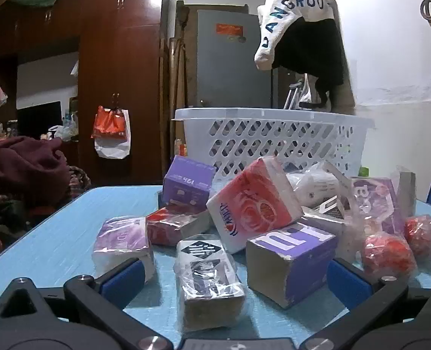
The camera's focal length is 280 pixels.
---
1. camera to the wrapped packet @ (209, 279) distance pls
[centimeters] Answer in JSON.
{"value_cm": 14.8}
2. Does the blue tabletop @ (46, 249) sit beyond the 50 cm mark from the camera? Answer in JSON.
{"value": false}
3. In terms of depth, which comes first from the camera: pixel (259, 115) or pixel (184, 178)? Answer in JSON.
{"value": "pixel (184, 178)"}
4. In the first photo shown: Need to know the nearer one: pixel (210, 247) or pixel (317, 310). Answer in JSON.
{"value": "pixel (317, 310)"}
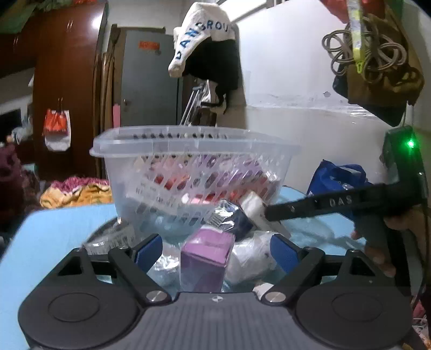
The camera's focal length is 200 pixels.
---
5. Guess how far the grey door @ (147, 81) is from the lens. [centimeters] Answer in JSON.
{"value_cm": 218.3}
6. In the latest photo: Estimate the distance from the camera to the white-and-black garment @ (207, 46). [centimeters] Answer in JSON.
{"value_cm": 102.5}
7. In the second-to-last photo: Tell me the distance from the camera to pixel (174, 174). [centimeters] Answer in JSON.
{"value_cm": 28.8}
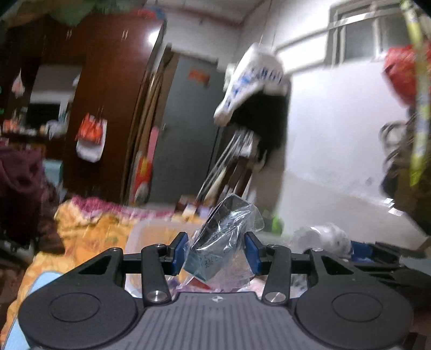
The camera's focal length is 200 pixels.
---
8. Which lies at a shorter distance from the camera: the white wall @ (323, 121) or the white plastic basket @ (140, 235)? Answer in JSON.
{"value": "white plastic basket"}
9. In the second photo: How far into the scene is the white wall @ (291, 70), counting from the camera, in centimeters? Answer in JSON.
{"value_cm": 82.7}
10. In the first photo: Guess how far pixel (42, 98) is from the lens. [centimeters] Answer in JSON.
{"value_cm": 270.7}
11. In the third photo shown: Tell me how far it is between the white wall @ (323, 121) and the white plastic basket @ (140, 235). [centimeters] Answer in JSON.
{"value_cm": 104.0}
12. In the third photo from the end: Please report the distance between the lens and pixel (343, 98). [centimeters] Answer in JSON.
{"value_cm": 136.0}
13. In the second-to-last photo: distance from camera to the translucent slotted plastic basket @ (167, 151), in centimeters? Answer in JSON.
{"value_cm": 19.4}
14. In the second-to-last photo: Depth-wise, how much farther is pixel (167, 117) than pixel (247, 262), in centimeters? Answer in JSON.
{"value_cm": 234.2}
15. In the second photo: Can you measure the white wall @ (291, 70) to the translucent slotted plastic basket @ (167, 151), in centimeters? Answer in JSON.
{"value_cm": 95.5}
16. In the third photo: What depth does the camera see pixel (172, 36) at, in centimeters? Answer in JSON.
{"value_cm": 218.0}
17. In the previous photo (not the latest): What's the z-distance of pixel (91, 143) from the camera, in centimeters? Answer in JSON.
{"value_cm": 188.7}
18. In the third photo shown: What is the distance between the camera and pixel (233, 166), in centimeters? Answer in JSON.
{"value_cm": 179.0}
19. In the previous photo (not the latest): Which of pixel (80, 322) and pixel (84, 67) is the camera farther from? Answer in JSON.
{"value": "pixel (84, 67)"}
